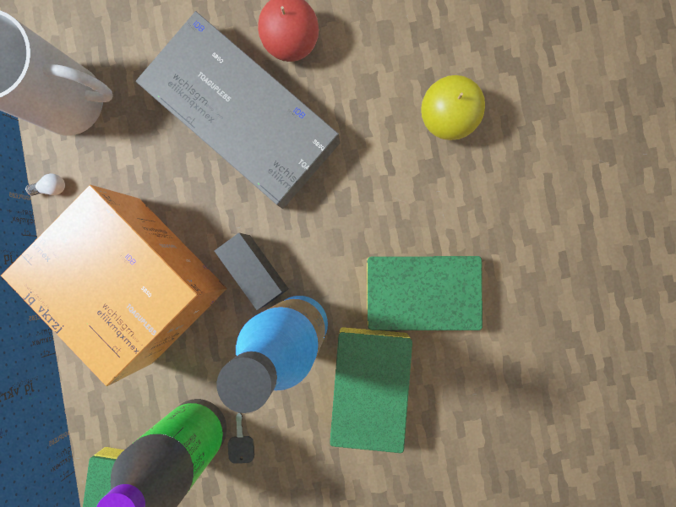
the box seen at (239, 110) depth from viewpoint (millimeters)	440
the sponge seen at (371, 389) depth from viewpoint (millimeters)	431
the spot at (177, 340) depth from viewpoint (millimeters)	479
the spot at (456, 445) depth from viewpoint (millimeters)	464
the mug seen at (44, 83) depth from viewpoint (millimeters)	400
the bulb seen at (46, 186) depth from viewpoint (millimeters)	465
